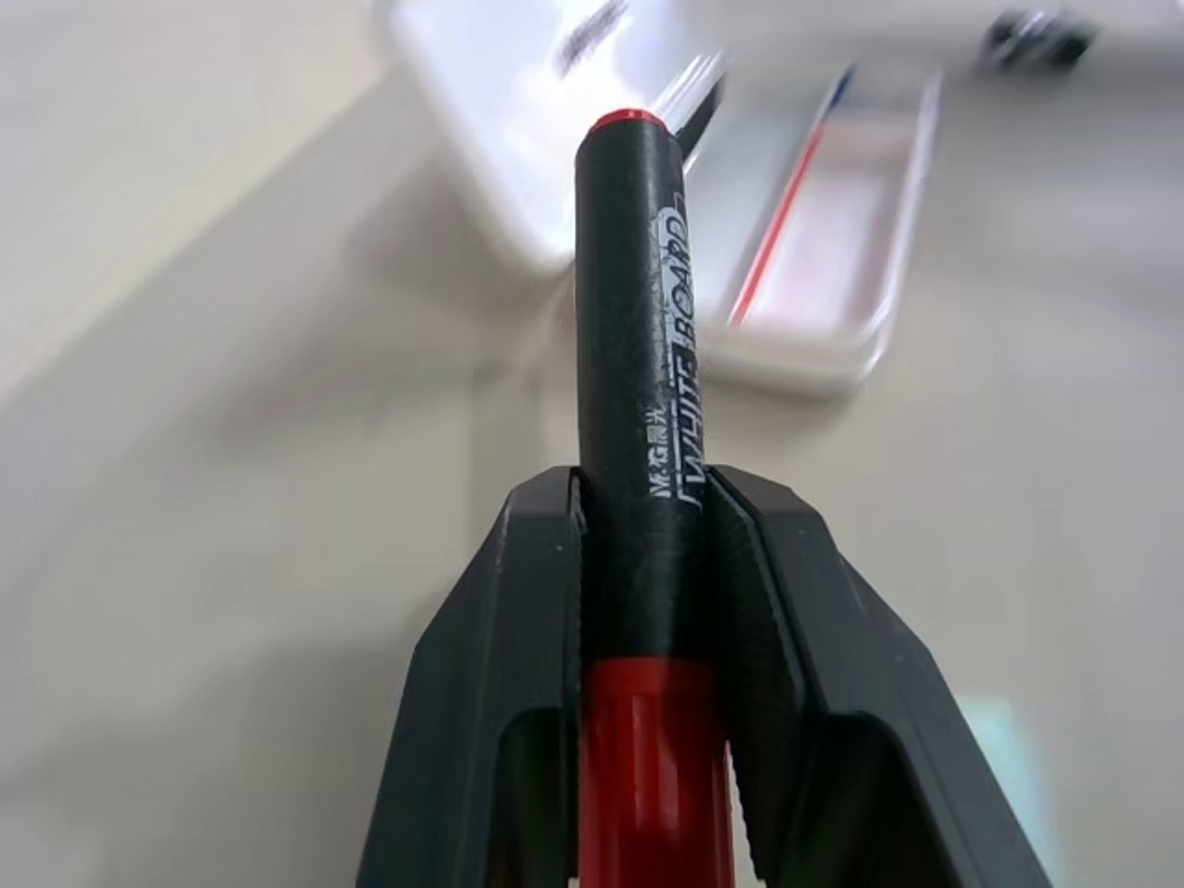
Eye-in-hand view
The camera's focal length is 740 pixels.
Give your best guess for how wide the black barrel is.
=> 1.6 cm
